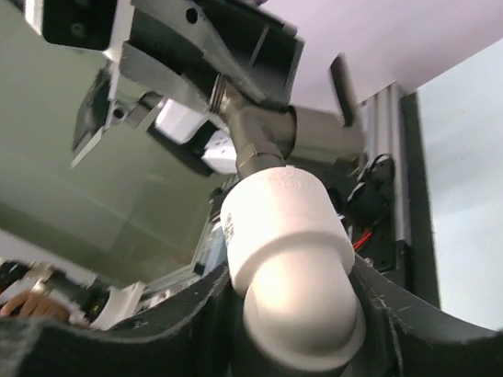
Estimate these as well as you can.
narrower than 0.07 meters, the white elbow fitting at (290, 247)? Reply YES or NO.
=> YES.
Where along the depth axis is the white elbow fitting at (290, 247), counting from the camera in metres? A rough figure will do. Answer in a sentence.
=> The camera sees the white elbow fitting at (290, 247) at a depth of 0.11 meters.
